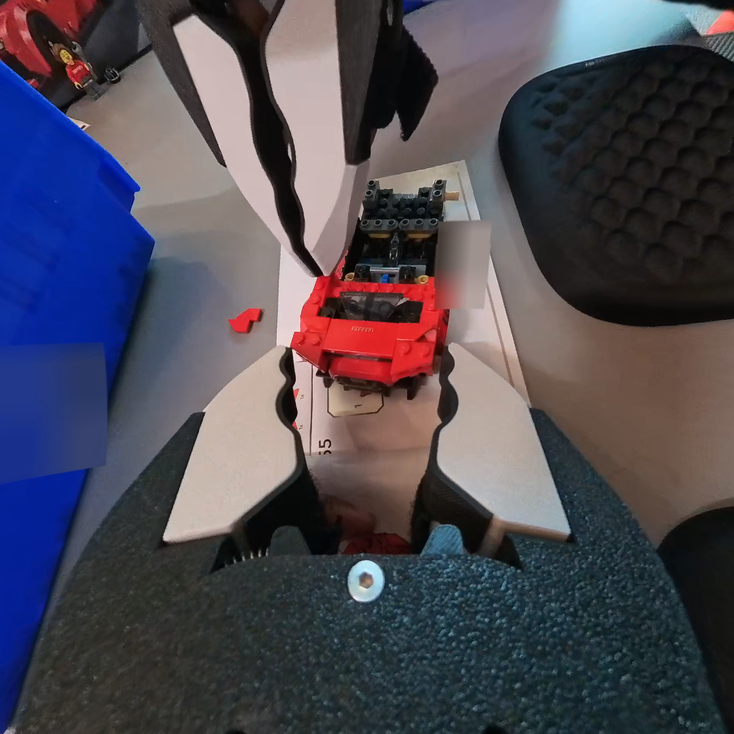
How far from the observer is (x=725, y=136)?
0.15 metres

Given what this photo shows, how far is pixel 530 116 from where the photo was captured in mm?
183

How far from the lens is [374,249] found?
0.19 m

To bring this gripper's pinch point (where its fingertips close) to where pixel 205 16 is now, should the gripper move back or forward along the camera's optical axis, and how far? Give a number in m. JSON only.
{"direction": "back", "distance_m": 0.048}

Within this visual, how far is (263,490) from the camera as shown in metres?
0.07

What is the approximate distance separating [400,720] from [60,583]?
7.95 inches

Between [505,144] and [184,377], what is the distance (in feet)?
0.80

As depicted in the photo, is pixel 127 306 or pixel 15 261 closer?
pixel 15 261

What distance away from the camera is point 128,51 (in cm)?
34.7

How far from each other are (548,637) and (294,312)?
17.4cm

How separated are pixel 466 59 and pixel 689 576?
348mm

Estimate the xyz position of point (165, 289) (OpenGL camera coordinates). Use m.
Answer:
(-0.140, 0.054, -0.214)

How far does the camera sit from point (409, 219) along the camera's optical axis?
18.2 cm

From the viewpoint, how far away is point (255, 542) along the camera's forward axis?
6.6 cm

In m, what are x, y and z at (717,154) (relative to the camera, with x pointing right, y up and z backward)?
(0.171, 0.103, -0.150)

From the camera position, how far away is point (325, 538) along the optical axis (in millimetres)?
125

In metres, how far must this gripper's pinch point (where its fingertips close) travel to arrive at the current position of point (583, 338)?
0.10

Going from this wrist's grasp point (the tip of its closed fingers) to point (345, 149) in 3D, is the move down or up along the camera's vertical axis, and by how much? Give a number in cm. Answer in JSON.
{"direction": "up", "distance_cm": 6.4}

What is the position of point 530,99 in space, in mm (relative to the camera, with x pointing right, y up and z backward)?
(100, 163, -189)

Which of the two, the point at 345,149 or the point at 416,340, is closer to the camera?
the point at 345,149

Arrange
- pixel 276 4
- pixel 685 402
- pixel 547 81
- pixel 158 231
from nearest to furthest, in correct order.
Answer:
1. pixel 276 4
2. pixel 685 402
3. pixel 547 81
4. pixel 158 231

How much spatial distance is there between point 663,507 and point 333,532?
12.9 centimetres

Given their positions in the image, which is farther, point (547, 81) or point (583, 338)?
point (547, 81)

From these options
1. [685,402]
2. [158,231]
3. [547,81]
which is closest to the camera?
[685,402]

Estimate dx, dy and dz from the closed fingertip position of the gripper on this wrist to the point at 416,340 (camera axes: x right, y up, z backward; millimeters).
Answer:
(21, 2, 14)

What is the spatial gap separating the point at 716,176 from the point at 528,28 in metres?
0.21

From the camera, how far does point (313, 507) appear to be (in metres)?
0.13
